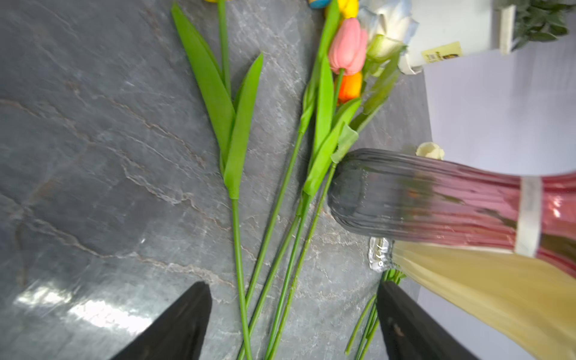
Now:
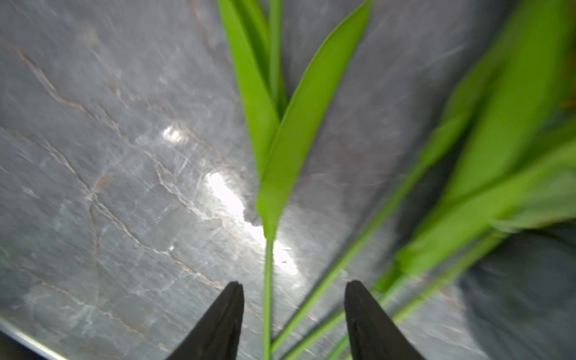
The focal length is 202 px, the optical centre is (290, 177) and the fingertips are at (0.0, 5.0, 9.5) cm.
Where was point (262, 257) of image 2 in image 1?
[226, 225]
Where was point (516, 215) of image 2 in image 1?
[338, 148]
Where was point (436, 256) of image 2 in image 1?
[316, 183]
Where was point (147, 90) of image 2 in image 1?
[112, 91]
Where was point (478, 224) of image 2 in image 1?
[328, 157]
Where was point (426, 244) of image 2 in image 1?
[313, 174]
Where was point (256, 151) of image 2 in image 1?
[220, 135]
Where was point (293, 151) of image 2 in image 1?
[244, 131]
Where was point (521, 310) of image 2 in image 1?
[354, 193]
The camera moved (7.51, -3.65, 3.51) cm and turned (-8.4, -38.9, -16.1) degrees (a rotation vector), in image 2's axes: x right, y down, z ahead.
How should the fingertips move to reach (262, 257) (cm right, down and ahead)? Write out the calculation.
Same point in image 1: (226, 225)
Lens distortion: small
Without the rotation = (226, 225) rotated by (8.4, 38.9, 16.1) degrees = (360, 195)
Parallax in x = 360 − 262 = 98 px
Pixels from centre = 360 − 290 = 70 px
Depth = (focal length × move right − pixels from centre × move ahead) / parallax = (202 × 7.51 − 70 × 3.51) / 98 = (1517.02 − 245.7) / 98 = 1271.32 / 98 = 13.0 cm
Right of the camera ≈ -1.8 cm
Down from the camera ≈ 4.8 cm
Offset = (right, down, depth) − fingertips = (-1.8, 4.8, 13.0) − (0.0, 5.0, 9.5) = (-1.8, -0.2, 3.5) cm
Would closing now pinch that exact spot? no
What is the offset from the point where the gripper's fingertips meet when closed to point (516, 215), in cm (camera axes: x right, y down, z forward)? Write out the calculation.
Same point in image 1: (338, 148)
Lens distortion: small, but non-square pixels can throw off triangulation
Estimated depth ≈ 9.1 cm
Right of the camera = (x − centre x) × depth / focal length = (516 − 290) × 9.1 / 202 = 10.2 cm
Down from the camera = (y − centre y) × depth / focal length = (215 − 177) × 9.1 / 202 = 1.7 cm
Offset = (right, down, depth) − fingertips = (10.2, 1.7, 9.1) − (0.0, 5.0, 9.5) = (10.2, -3.3, -0.4) cm
Would closing now pinch that exact spot? no
